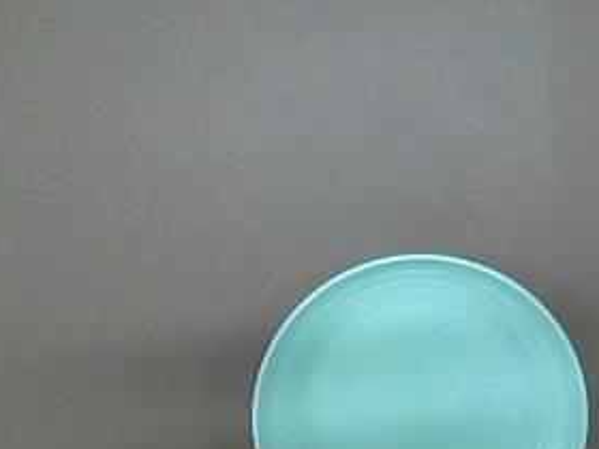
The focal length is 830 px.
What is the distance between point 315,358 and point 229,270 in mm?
74

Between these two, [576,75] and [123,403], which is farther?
[123,403]

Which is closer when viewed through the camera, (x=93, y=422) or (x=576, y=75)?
(x=576, y=75)

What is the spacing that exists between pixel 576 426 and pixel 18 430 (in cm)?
34.1

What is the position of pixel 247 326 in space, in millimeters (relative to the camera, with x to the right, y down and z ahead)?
(-31, 62, 508)

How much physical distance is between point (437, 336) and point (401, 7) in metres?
0.196

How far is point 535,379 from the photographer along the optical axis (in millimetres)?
482

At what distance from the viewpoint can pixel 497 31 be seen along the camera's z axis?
0.488 metres

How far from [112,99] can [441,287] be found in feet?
0.739

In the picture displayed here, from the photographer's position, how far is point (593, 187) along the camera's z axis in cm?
48.6

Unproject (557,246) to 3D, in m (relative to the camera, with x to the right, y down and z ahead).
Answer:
(0.156, 0.014, 0.490)

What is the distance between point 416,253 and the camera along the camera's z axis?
49.8cm

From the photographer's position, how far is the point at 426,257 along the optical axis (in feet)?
1.555

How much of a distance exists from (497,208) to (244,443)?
0.212 metres

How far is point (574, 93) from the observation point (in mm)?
485

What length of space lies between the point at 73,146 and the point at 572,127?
298mm

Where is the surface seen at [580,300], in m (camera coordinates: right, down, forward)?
(0.171, 0.046, 0.489)

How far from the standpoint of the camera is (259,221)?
0.504 meters

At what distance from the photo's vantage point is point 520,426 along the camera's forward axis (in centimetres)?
48.6

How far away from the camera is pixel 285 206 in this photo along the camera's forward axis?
19.79 inches
